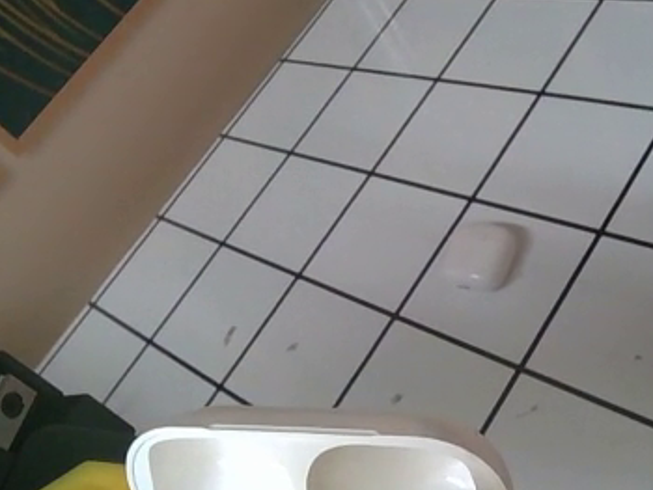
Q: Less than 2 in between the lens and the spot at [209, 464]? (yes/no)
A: no
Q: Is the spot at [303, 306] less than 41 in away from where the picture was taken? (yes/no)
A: yes
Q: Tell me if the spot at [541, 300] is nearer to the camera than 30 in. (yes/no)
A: yes
